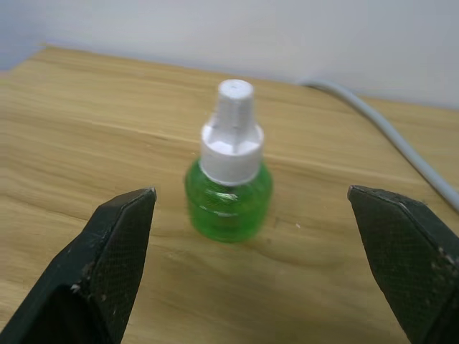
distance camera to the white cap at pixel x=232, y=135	10.1 centimetres
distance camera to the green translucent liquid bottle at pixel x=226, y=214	12.8 centimetres
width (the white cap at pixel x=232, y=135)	2.4 centimetres
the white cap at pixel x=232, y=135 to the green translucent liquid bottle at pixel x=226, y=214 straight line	4.2 centimetres
